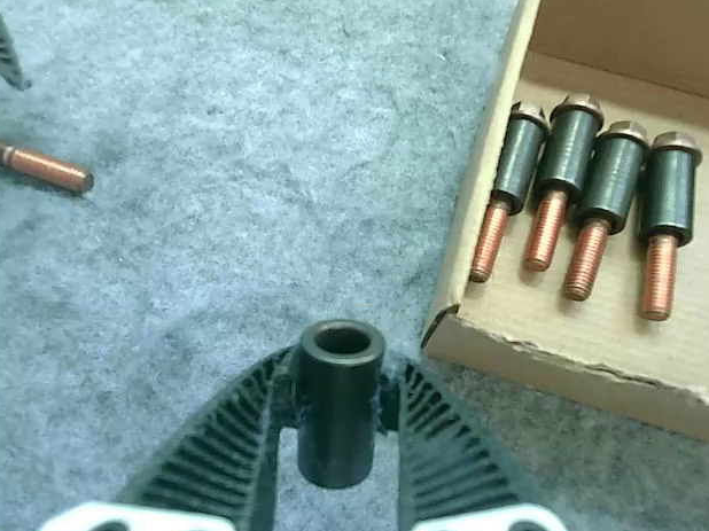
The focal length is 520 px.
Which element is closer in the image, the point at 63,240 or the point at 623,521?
the point at 623,521

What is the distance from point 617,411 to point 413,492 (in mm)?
116

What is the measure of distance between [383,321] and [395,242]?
3.2cm

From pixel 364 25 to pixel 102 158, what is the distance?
127 millimetres

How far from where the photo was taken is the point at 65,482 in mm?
161

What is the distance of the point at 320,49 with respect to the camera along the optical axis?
23.1cm

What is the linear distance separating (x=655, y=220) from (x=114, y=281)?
7.66 inches

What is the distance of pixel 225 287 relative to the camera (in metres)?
0.186

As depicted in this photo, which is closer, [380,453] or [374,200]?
[380,453]

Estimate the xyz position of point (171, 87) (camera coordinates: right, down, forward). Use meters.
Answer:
(-0.077, -0.075, 0.220)

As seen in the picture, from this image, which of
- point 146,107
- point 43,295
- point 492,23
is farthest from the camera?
point 492,23

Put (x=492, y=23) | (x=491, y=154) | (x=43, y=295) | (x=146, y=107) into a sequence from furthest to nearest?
(x=492, y=23)
(x=146, y=107)
(x=43, y=295)
(x=491, y=154)

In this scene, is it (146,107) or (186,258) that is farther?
(146,107)

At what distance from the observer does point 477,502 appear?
7.9 cm

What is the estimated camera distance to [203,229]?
0.195 meters

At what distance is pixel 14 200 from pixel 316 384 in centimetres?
15.5

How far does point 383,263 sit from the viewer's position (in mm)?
192

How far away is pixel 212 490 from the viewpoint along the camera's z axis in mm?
81

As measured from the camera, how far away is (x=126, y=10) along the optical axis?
236 mm

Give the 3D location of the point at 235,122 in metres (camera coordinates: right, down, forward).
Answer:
(-0.049, -0.059, 0.214)

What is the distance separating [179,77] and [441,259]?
0.135 m

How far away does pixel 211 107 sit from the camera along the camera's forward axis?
0.217 metres

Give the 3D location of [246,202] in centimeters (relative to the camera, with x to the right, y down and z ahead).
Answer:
(-4.2, -2.4, 20.0)
